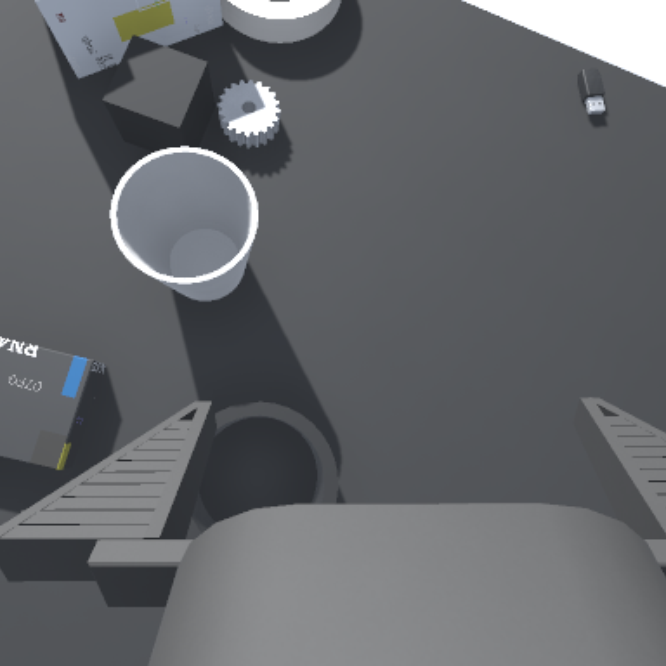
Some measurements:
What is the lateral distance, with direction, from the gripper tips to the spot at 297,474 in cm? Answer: 4.5 cm left.
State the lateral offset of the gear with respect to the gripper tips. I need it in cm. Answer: 8.6 cm left.
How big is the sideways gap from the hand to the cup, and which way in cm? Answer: 11.9 cm left.
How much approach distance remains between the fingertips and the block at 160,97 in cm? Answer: 23.7 cm.
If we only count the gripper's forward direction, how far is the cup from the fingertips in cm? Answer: 21.6 cm.
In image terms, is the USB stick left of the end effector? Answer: No.
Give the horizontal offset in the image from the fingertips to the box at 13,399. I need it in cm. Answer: 20.7 cm left.
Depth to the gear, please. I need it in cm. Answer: 38.4 cm.
